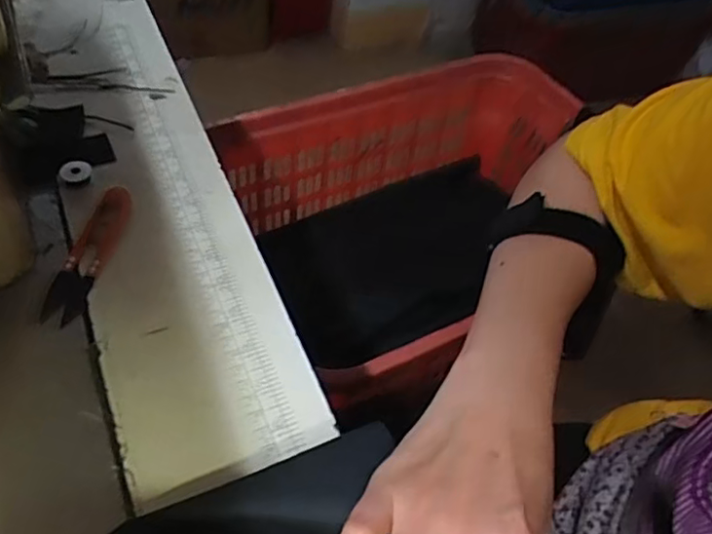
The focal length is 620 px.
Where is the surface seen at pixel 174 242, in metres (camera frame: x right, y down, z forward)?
(-0.118, -0.016, 0.396)

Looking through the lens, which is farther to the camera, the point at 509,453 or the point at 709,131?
the point at 709,131

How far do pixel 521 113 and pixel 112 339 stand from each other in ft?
2.559

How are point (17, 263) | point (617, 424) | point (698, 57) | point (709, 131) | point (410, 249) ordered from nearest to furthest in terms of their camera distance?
point (709, 131) → point (17, 263) → point (617, 424) → point (410, 249) → point (698, 57)

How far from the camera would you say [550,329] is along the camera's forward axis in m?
0.326

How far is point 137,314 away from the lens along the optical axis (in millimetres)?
357

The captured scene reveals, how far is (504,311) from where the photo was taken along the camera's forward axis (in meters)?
0.334

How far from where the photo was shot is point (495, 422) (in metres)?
0.285

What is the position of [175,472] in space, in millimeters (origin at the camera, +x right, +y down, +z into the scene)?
(-89, 101, 299)

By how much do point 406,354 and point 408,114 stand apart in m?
0.432

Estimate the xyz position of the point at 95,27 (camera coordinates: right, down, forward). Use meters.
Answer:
(-0.224, -0.206, 0.519)

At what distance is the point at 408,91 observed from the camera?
889 mm

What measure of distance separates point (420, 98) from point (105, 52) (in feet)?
1.676

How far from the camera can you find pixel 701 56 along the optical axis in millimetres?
1566

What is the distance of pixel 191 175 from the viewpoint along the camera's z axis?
0.432m

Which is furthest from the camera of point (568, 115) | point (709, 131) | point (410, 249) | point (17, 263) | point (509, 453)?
point (568, 115)

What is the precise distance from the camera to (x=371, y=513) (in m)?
0.251

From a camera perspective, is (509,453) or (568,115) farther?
(568,115)

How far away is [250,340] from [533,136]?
77.2cm

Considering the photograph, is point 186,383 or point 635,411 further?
point 635,411

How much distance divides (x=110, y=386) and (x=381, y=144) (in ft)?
2.284

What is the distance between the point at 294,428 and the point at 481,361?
0.341 feet

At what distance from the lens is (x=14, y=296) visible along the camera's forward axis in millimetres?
353
